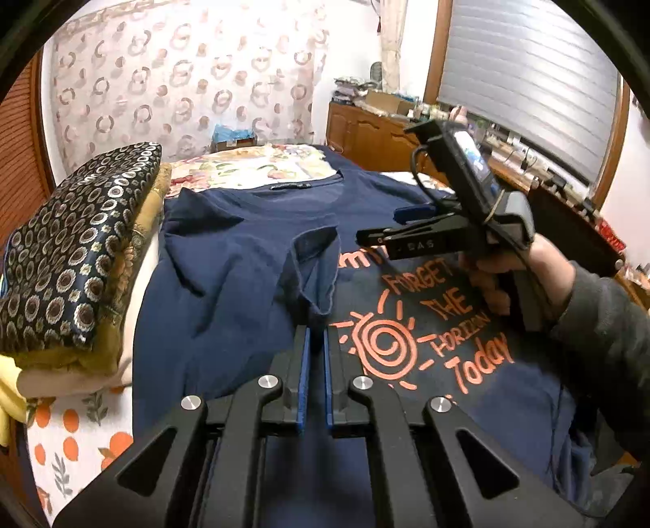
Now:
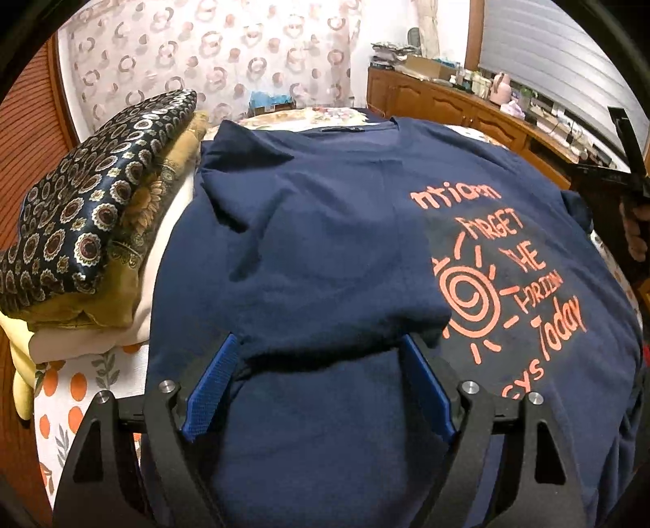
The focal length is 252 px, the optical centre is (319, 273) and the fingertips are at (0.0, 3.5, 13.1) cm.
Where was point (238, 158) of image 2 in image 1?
[195, 223]
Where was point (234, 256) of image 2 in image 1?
[195, 320]
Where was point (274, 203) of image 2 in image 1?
[225, 270]
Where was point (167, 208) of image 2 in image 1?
[138, 270]
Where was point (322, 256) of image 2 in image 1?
[264, 317]
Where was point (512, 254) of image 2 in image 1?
[436, 303]
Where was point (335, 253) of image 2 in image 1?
[275, 314]
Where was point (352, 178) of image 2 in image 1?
[293, 241]
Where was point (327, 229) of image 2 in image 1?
[269, 293]
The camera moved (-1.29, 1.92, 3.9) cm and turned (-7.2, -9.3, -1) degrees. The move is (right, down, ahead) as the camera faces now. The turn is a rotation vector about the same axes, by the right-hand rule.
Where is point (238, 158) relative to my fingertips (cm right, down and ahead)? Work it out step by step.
Same point in image 1: (195, 223)
Lens distortion: too large to triangulate
Estimated depth ≈ 19.2 cm
Right of the camera ≈ -6.9 cm
Down from the camera ≈ -9.9 cm
From the fingertips = (right, down, depth) − fingertips = (-6.9, -9.9, 19.2) − (0.0, 3.5, 13.1) = (-6.9, -13.4, 6.1) cm
Would the fingertips close on that exact spot? no
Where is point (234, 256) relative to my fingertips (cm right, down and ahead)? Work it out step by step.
Same point in image 1: (195, 320)
Lens distortion: too large to triangulate
Estimated depth ≈ 14.3 cm
Right of the camera ≈ -5.0 cm
Down from the camera ≈ -1.0 cm
From the fingertips = (right, down, depth) − fingertips = (-5.0, -1.0, 14.3) − (0.0, 3.5, 13.1) = (-5.0, -4.5, 1.2) cm
Would the fingertips close on that exact spot? no
